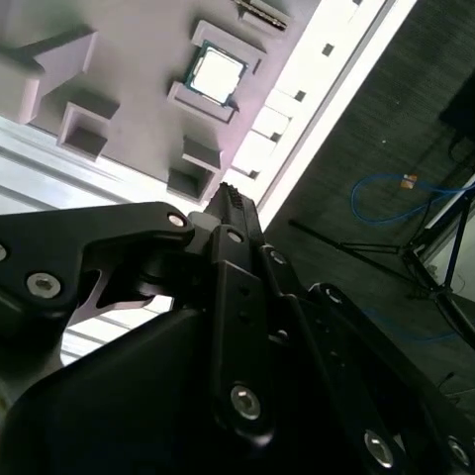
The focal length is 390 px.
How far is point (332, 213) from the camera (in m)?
1.366
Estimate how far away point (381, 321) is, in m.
1.630
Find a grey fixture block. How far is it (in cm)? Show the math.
Location: (89, 113)
Edges: (77, 151), (96, 96)
Size in the image = √((96 - 77)² + (151 - 96)²) = 58 px
Actual size ≈ 4.7 cm
Distance = focal length × actual size / size in the image = 390 × 4.7 / 58 = 31.6 cm
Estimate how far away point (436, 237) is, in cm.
129.1
